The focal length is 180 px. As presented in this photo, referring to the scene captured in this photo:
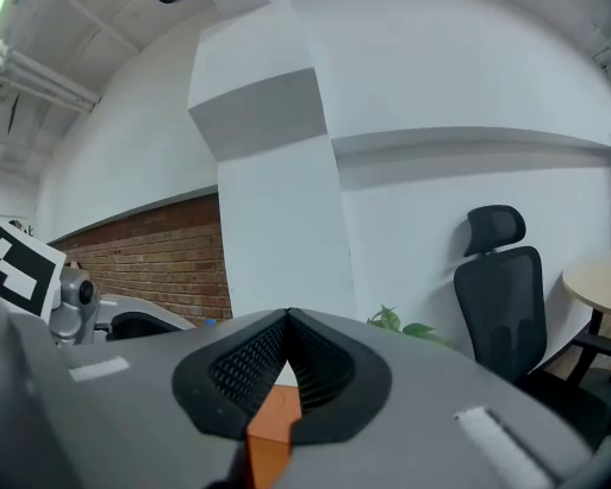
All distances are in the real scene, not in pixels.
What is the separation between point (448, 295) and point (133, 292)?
177.5 cm

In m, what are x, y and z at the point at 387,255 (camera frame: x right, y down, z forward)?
(0.323, 0.047, 0.683)

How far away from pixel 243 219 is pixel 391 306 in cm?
66.1

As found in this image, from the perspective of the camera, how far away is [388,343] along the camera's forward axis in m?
0.070

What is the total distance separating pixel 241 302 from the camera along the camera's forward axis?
582 mm

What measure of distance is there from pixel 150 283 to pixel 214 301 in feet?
1.633

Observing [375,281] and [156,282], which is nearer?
[375,281]

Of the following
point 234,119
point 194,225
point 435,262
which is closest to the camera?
point 234,119

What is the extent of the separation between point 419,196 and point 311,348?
75.6cm

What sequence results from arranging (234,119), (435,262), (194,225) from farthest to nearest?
(194,225) > (435,262) > (234,119)

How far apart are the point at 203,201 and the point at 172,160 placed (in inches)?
9.94

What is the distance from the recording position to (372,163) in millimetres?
658

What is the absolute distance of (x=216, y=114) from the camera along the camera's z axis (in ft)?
1.385

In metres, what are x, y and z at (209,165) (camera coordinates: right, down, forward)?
(-0.389, -0.311, 0.619)

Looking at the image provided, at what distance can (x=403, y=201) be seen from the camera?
656mm

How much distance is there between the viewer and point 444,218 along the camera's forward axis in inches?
25.09

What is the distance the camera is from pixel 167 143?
0.649 metres

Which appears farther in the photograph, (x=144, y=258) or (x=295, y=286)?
(x=144, y=258)

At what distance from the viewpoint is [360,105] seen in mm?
494

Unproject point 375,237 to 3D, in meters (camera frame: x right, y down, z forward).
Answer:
(0.275, -0.024, 0.683)

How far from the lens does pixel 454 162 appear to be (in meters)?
0.606

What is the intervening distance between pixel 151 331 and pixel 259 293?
45.1cm

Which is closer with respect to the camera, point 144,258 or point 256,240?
point 256,240
